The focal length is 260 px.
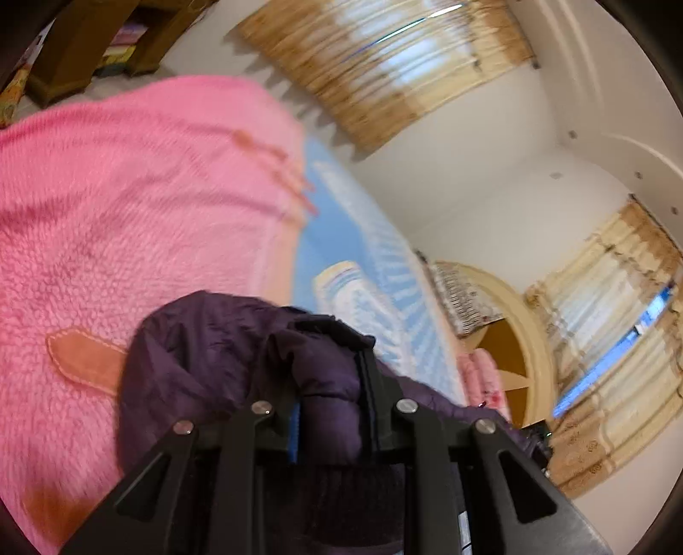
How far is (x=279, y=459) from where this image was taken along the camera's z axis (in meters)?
0.06

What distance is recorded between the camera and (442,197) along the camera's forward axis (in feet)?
7.08

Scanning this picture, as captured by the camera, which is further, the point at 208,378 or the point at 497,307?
the point at 497,307

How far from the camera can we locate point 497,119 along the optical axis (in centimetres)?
157.6

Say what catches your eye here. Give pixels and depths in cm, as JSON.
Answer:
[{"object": "dark purple puffy jacket", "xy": [205, 354], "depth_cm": 13.8}]

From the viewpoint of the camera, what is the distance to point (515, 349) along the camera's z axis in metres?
1.29

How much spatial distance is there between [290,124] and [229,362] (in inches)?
33.74

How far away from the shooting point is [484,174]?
1978mm

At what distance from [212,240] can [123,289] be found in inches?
4.50

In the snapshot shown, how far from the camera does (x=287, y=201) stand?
0.44m

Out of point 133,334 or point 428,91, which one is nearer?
point 133,334

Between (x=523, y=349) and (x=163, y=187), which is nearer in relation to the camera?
(x=163, y=187)

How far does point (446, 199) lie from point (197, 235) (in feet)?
7.93

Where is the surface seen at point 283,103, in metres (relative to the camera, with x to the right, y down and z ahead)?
(-0.346, -1.324, 1.495)

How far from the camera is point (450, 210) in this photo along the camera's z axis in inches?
89.49

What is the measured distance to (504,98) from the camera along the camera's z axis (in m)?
1.42

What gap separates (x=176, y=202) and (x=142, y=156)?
0.227 feet

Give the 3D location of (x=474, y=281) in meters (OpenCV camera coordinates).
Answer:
(1.020, -0.067, 1.694)
